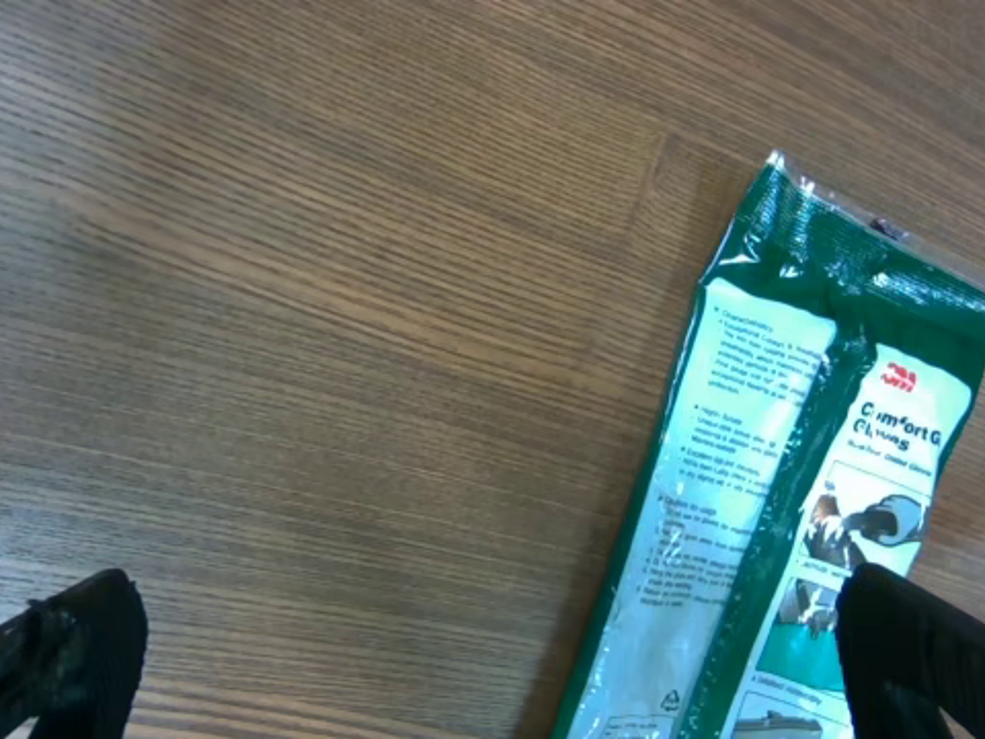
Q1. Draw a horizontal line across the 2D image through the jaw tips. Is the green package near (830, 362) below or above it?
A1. above

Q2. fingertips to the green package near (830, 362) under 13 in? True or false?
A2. true

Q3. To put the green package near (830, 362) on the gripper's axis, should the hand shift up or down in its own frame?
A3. down

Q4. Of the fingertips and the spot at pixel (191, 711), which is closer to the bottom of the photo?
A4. the spot at pixel (191, 711)

